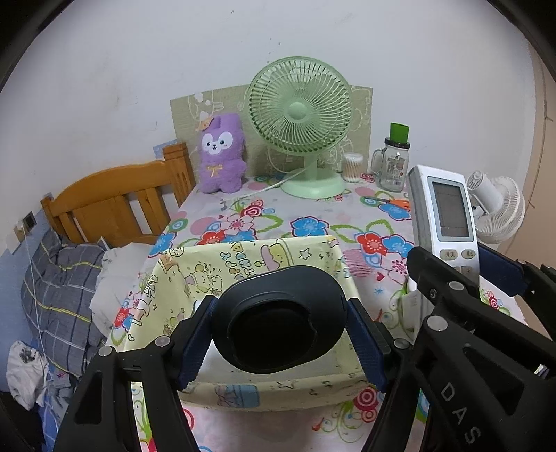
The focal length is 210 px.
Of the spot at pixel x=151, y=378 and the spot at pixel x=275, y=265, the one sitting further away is the spot at pixel x=275, y=265.
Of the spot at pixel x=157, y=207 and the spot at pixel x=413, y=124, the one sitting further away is the spot at pixel x=157, y=207.
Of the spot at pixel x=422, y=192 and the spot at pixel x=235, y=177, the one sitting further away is the spot at pixel x=235, y=177.
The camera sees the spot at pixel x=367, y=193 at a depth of 51.1 centimetres.
